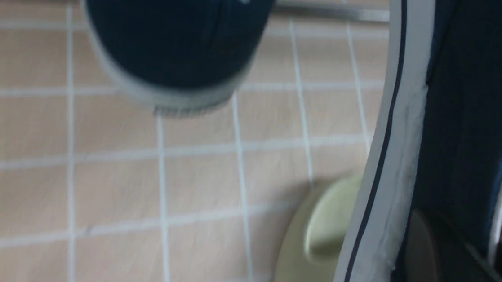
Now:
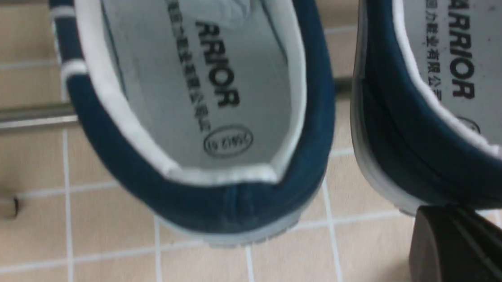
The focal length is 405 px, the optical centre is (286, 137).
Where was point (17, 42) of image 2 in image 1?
out of view
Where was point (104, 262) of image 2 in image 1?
[11, 169]
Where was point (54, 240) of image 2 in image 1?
out of view
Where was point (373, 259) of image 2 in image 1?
[273, 181]
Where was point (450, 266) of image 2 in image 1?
on the gripper
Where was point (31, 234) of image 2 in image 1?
out of view
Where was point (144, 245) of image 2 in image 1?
[56, 156]
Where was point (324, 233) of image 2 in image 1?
[232, 157]
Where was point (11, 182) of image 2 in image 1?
out of view
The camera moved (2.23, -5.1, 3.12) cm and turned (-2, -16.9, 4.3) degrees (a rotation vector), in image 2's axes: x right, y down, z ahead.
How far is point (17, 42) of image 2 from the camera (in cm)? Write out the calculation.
Match in image 1: out of view, so can't triangulate
Estimated depth ≈ 24.9 cm
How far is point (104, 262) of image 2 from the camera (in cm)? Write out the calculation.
Match in image 1: (11, 169)
Lens distortion: small
Without the rotation = (11, 169) rotated by (2, 16.9, -4.3) degrees = (163, 165)
Shift in y = 165 − 262 = -97 px
Pixels from centre = 165 − 137 = 28 px
Depth = (focal length × move down − pixels from centre × move ahead) ÷ shift = (405 × (-5.1) − 28 × 3.12) ÷ (-97) = (-2065.5 − 87.36) ÷ (-97) = -2152.86 ÷ (-97) = 22.2 cm
